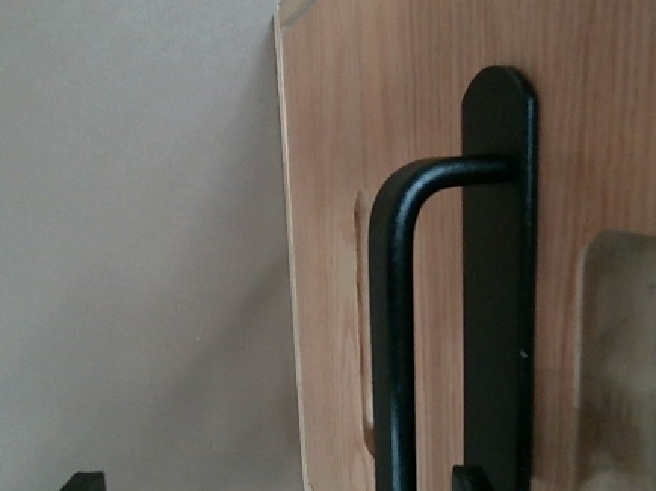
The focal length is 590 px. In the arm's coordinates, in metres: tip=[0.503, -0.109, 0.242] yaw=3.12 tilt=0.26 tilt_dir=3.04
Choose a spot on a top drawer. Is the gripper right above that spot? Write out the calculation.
Top drawer: at (437, 74)
Spot straight below the gripper: (205, 282)
Offset right in the image ≈ 0.053 m
Offset up in the image ≈ 0.104 m
Image right, in the arm's axes = (cos(yaw), sin(yaw)) = (cos(3.12), sin(3.12)) = (-1.000, 0.022)
Image up, in the arm's axes = (-sin(yaw), cos(yaw)) = (-0.022, -1.000)
Move = offset right * image right + offset up * image up = 0.053 * (-1.000, 0.022) + 0.104 * (-0.022, -1.000) = (-0.055, -0.103) m
Target = tip + move = (0.503, -0.109) + (-0.055, -0.103) = (0.448, -0.212) m
Length of the move = sqrt((-0.055)^2 + (-0.103)^2) = 0.117 m
Lined up (within 0.02 m)? 0.117 >= 0.02, so no
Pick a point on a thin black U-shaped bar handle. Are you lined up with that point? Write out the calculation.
Thin black U-shaped bar handle: at (393, 393)
Spot straight below the gripper: (205, 282)
Offset right in the image ≈ 0.021 m
Offset up in the image ≈ 0.027 m (measured parallel to the ground, though from here the point appears below the landing spot)
Image right, in the arm's axes = (cos(yaw), sin(yaw)) = (cos(3.12), sin(3.12)) = (-1.000, 0.022)
Image up, in the arm's axes = (-sin(yaw), cos(yaw)) = (-0.022, -1.000)
Move = offset right * image right + offset up * image up = 0.021 * (-1.000, 0.022) + 0.027 * (-0.022, -1.000) = (-0.022, -0.027) m
Target = tip + move = (0.503, -0.109) + (-0.022, -0.027) = (0.481, -0.136) m
Length of the move = sqrt((-0.022)^2 + (-0.027)^2) = 0.035 m
Lined up (within 0.02 m)? 0.035 >= 0.02, so no
